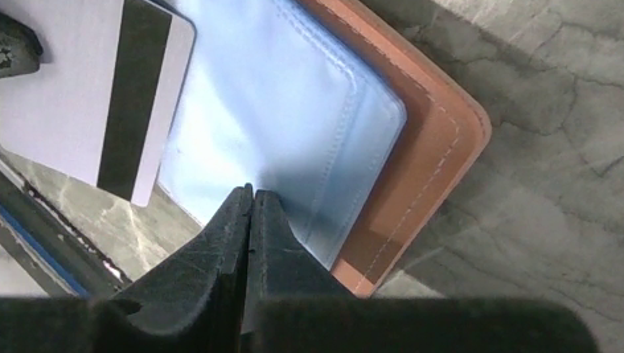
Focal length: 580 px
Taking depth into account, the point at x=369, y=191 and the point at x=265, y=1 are 4.4 centimetres apart.
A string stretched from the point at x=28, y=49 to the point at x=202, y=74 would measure 5.1 centimetres.
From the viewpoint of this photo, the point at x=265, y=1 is 11.3 centimetres away.
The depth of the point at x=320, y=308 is 3.4 centimetres.
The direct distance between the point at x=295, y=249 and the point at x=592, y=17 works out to 5.9 centimetres.
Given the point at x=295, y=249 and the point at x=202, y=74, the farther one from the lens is the point at x=202, y=74.
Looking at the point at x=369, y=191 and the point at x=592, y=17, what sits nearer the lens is the point at x=592, y=17.
